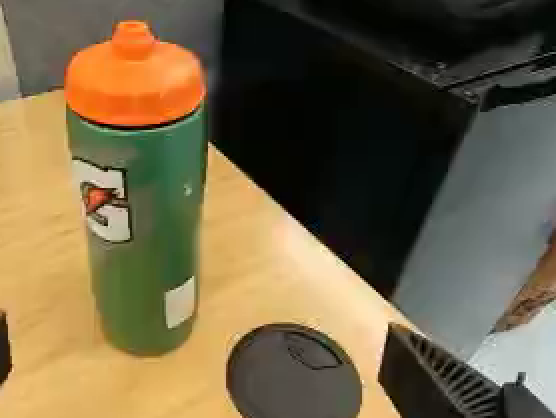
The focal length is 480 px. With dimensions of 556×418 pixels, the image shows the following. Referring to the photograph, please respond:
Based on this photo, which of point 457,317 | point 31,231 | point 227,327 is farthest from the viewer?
point 457,317

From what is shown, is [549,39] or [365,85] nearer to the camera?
[365,85]

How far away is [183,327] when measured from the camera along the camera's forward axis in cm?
32.0

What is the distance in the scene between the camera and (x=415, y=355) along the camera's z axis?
16.7 cm

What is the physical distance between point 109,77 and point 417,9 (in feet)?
1.573

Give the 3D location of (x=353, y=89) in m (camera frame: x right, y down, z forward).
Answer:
(0.083, -0.139, 0.587)

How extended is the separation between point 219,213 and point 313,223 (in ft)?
0.969

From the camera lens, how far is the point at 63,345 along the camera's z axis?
1.041 feet

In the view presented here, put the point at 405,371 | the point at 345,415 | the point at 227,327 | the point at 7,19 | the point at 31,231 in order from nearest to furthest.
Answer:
the point at 405,371, the point at 345,415, the point at 227,327, the point at 31,231, the point at 7,19

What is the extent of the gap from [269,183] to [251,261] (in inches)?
15.60

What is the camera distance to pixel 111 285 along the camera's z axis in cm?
28.0

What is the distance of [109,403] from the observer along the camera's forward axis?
29.2 centimetres

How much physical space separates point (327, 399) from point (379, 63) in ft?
1.195

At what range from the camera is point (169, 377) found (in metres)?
0.313

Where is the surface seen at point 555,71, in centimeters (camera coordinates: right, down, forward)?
(28.0, -14.2, 55.4)

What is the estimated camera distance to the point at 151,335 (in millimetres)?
306

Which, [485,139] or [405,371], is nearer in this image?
[405,371]

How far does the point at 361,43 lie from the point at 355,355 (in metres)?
0.364

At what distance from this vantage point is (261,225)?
1.483 ft

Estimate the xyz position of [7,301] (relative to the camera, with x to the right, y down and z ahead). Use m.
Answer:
(-0.209, 0.072, 0.338)

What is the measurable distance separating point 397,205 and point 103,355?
381 millimetres

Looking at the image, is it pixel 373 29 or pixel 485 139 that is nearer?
pixel 485 139

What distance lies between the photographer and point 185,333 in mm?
329
